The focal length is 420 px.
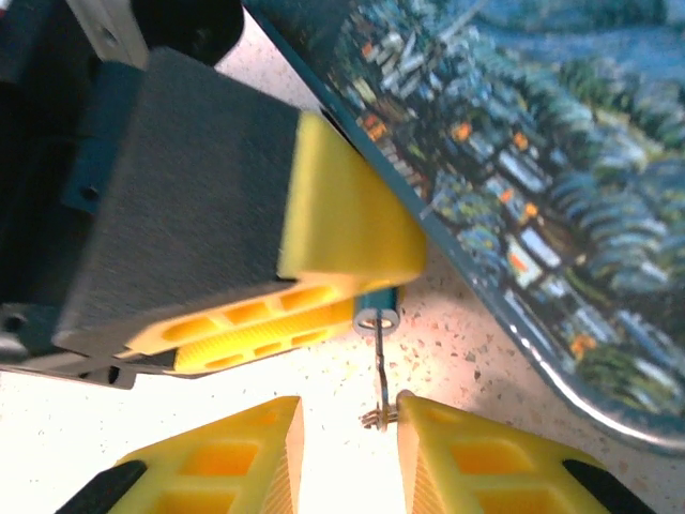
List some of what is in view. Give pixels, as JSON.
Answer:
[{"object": "key", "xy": [379, 364]}]

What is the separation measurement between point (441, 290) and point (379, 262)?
6.5 cm

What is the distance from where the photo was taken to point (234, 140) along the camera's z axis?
79mm

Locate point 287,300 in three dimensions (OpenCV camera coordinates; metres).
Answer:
(-0.011, 0.008, 0.085)

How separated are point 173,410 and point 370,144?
0.554 feet

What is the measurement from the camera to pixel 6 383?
306 millimetres

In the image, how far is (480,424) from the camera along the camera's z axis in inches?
2.96

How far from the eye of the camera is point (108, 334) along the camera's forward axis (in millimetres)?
69

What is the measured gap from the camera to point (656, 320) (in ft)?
0.151

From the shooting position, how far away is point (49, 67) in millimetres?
78

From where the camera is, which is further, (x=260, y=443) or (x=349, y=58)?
(x=349, y=58)

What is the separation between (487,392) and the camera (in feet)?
0.402

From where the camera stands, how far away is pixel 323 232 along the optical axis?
77mm

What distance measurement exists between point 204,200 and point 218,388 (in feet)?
0.435

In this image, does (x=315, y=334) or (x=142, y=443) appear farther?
(x=142, y=443)

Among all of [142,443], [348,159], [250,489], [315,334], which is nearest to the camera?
[250,489]

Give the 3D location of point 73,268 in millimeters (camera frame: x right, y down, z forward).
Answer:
(-50, 1, 77)

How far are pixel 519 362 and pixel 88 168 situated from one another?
4.64 inches
